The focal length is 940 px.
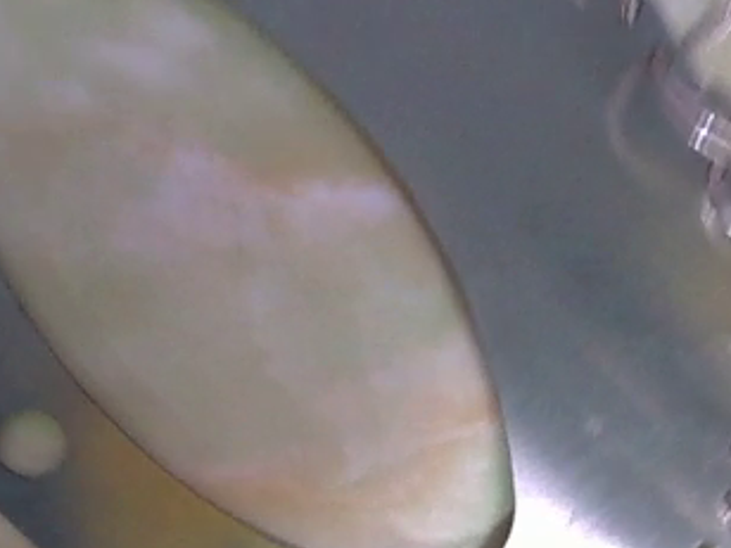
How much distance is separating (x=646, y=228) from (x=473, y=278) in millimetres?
31

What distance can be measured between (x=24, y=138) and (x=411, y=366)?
62 mm

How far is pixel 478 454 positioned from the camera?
0.14 m

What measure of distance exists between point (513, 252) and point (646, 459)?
0.134 feet

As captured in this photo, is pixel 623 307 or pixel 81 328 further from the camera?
pixel 623 307

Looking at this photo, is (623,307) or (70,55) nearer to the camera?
(70,55)

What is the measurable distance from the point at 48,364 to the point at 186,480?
0.02m

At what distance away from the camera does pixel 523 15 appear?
0.14m

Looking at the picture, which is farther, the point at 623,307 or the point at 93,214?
the point at 623,307

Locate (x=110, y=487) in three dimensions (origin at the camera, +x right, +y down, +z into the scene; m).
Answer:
(-0.035, 0.029, 0.127)

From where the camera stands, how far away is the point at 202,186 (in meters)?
0.13

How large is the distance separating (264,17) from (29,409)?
0.204 feet

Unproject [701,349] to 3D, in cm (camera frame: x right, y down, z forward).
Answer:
(5.5, 1.3, 15.1)

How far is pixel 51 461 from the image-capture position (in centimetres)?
12.5

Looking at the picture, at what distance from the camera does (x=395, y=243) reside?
0.14 m

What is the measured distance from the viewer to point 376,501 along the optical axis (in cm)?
13.7

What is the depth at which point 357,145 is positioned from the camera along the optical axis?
0.14 meters

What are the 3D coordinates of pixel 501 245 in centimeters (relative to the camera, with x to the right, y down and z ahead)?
(2.1, -0.4, 14.2)

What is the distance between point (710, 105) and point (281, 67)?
7.1cm

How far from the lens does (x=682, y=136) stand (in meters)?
0.15

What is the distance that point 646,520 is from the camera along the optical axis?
0.15m
